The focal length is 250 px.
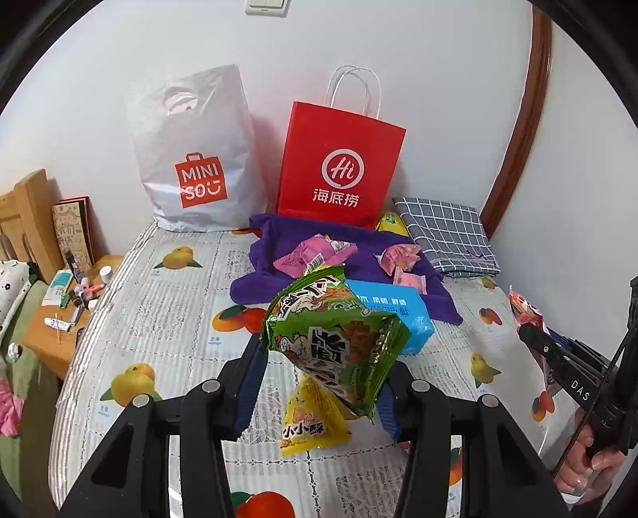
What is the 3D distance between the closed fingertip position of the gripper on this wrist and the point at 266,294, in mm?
215

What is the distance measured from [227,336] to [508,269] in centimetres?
83.2

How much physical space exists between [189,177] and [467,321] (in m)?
0.591

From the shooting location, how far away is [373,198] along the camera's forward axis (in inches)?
19.57

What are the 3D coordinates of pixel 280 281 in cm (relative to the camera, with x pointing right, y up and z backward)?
(-4.7, -0.6, -33.6)

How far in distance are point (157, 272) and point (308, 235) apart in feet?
0.992

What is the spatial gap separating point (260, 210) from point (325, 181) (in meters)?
0.146

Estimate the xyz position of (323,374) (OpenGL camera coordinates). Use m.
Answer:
(0.003, -0.038, -0.091)

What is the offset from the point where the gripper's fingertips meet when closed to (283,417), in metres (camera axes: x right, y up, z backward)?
(-0.032, -0.111, -0.093)

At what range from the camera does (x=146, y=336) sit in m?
0.253

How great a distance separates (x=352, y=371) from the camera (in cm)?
8.5

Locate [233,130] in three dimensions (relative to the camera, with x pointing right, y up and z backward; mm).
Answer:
(-132, 238, -333)

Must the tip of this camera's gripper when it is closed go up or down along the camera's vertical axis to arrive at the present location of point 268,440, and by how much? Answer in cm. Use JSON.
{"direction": "down", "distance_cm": 12.6}

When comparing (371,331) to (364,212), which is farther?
(364,212)

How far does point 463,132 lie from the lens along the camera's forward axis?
20.33 inches

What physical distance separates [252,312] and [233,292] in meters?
0.038

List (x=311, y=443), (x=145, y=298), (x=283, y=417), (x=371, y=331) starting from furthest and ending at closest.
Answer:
1. (x=145, y=298)
2. (x=283, y=417)
3. (x=311, y=443)
4. (x=371, y=331)

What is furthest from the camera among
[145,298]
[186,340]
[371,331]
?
[145,298]

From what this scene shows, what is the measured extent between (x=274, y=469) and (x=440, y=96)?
0.800 metres

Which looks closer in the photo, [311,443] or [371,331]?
[371,331]

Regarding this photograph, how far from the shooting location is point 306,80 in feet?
1.338

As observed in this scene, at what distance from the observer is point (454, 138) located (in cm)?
52.7

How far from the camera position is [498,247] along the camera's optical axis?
670 millimetres

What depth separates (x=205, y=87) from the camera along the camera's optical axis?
0.831 feet

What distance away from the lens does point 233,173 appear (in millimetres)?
388

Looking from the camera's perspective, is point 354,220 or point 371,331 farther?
point 354,220

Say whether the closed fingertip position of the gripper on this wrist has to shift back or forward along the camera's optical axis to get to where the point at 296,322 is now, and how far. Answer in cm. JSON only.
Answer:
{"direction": "back", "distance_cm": 4.1}
